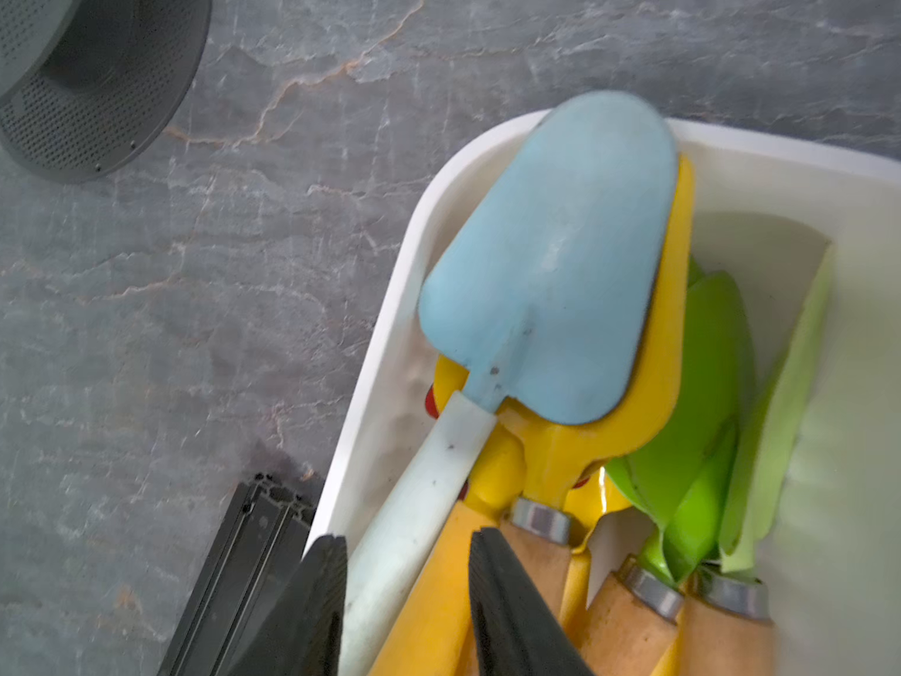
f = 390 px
Measure how far the wooden handle located at x=726, y=672 is from the gripper's fingertips. I need it in centimeters. Answer in JSON. -> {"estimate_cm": 10.5}
